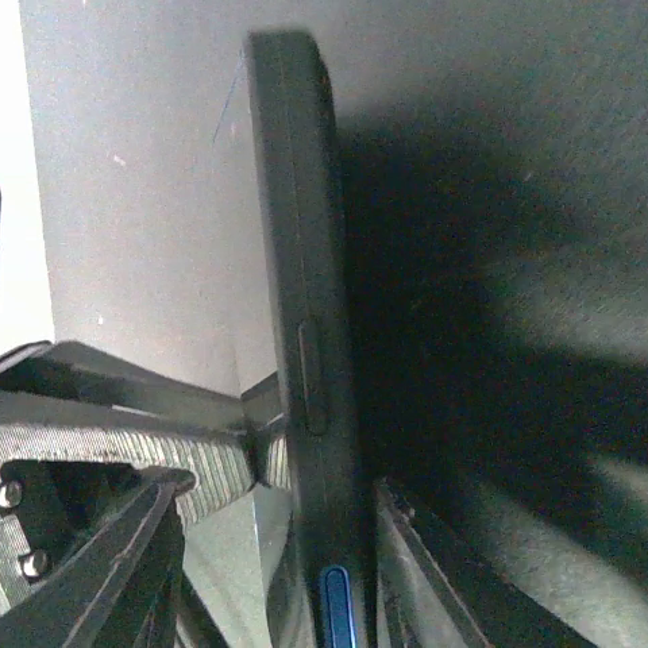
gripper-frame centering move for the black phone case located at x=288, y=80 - 0.1cm right and 7.0cm up
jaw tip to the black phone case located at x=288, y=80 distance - 7.1cm
